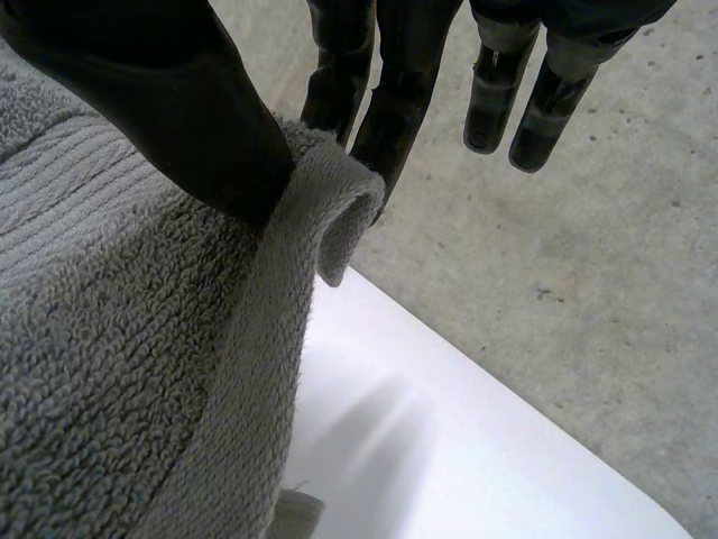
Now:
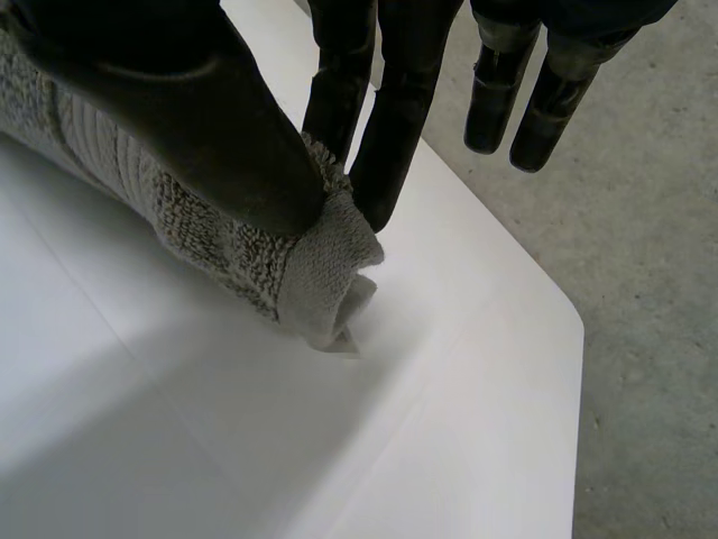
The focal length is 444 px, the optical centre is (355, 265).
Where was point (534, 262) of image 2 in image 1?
[598, 459]
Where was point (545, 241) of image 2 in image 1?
[604, 428]
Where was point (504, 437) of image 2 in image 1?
out of view
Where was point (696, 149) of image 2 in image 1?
out of view
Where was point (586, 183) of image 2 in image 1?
[636, 347]
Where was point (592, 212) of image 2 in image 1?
[656, 383]
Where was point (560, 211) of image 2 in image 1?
[612, 386]
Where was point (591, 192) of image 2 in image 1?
[647, 358]
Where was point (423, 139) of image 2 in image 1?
[416, 317]
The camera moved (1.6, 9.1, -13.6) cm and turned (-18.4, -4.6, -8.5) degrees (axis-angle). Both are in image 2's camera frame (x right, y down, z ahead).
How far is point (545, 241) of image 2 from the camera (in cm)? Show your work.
In image 1: (604, 428)
Lens distortion: small
Without the rotation = (604, 428) rotated by (18.4, 4.6, 8.5) degrees = (616, 319)
Disparity in y = 319 - 241 = 78 px
Pixels from centre = 319 - 265 = 54 px
Depth = (focal length * move down - pixels from centre * move ahead) / disparity = (444 * 9.1 - 54 * (-13.6)) / 78 = (4040.4 - (-734.4)) / 78 = 4774.8 / 78 = 61.2 cm
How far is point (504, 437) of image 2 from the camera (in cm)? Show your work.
In image 1: out of view, so can't triangulate
Depth by eye ≈ 30.0 cm
